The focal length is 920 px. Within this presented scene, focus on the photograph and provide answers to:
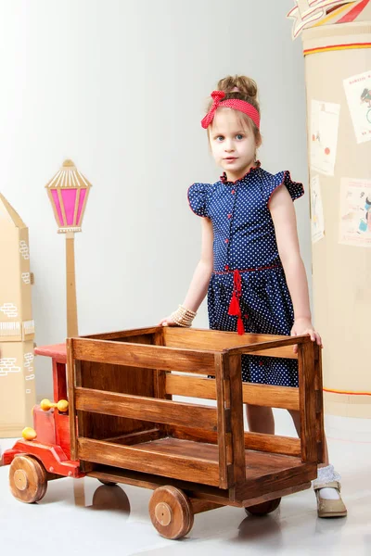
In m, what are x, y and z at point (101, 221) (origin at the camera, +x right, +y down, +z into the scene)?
(-0.32, -0.22, 3.52)

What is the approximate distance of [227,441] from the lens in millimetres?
1859

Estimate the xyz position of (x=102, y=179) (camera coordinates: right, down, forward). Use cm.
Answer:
(-32, -38, 350)

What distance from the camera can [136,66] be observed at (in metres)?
3.49

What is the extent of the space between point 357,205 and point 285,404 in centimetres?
121

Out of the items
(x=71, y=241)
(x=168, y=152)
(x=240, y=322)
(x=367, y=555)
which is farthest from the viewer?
(x=168, y=152)

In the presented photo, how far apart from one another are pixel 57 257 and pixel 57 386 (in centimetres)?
116

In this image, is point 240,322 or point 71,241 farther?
point 71,241

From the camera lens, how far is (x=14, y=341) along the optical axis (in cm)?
294

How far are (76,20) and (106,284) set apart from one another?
0.99m

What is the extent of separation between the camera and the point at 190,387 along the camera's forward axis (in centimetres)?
223

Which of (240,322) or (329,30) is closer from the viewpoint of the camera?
(240,322)

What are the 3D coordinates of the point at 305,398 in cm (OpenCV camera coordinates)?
(27, 27, 204)

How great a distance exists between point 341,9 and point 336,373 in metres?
1.24

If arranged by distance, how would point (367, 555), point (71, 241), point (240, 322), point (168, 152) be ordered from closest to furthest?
point (367, 555) < point (240, 322) < point (71, 241) < point (168, 152)

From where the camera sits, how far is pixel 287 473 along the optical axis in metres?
1.97

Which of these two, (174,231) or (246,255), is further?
(174,231)

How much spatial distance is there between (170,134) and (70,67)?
47 cm

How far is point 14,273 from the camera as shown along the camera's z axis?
9.56 feet

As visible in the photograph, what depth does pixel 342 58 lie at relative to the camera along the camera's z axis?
309 centimetres

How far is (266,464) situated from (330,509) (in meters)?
0.20

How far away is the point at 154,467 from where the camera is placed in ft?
6.56

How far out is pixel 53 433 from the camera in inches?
91.2
